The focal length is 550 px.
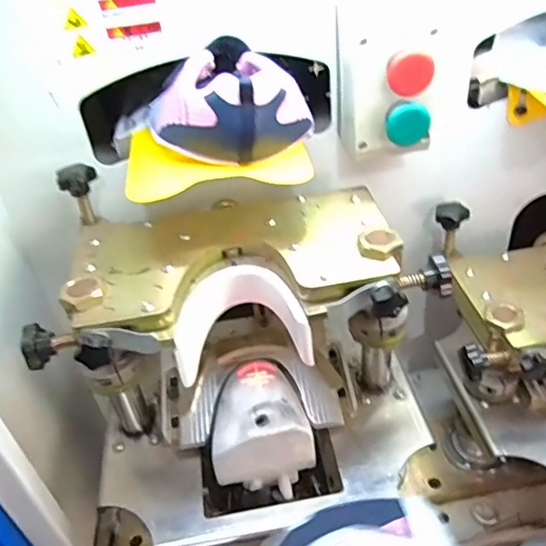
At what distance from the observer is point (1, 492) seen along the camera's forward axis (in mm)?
437

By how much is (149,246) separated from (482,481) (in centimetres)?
49.1

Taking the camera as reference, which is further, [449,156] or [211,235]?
[449,156]

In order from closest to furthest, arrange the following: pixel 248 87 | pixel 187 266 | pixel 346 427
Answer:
1. pixel 248 87
2. pixel 187 266
3. pixel 346 427

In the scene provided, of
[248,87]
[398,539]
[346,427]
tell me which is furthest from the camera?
[346,427]

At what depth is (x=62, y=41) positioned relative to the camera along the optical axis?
47.0 cm

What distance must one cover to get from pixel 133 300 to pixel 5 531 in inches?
8.59

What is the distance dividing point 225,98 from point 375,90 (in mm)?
138

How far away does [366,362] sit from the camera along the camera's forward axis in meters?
0.557

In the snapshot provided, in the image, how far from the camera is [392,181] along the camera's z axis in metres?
0.598

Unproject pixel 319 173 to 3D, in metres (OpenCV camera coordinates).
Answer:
(0.050, -0.107, 0.594)

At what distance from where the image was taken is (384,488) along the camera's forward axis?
476mm

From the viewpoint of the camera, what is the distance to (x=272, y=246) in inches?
18.97

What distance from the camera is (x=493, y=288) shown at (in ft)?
1.965

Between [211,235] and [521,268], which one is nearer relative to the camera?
[211,235]

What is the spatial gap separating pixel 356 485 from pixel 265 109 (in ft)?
1.075

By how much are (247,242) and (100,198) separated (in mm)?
172

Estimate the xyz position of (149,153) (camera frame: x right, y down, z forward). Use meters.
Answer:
(-0.109, -0.105, 0.485)

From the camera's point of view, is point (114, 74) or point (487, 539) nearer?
point (114, 74)

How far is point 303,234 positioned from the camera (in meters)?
0.496

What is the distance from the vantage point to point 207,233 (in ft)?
1.668

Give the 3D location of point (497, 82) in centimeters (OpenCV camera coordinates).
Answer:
(23.3, -19.8, 57.3)

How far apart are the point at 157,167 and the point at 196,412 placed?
236 millimetres
